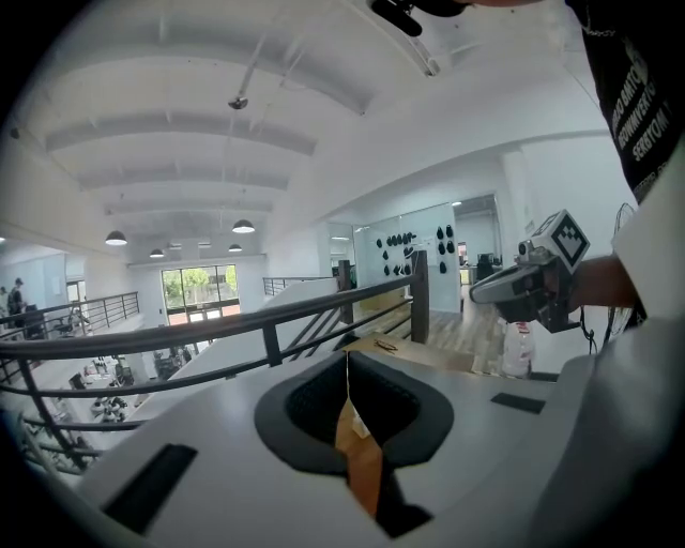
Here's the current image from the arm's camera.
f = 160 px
| the spot at pixel (x=319, y=194) distance from lens | 10 ft |
| the spot at pixel (x=302, y=148) camera depth | 9 ft |
| the spot at pixel (x=243, y=348) depth value | 6 ft |
| dist the spot at pixel (x=302, y=148) to the spot at pixel (x=402, y=225) | 10 ft |
| estimated depth of the spot at pixel (x=362, y=176) | 7 ft |
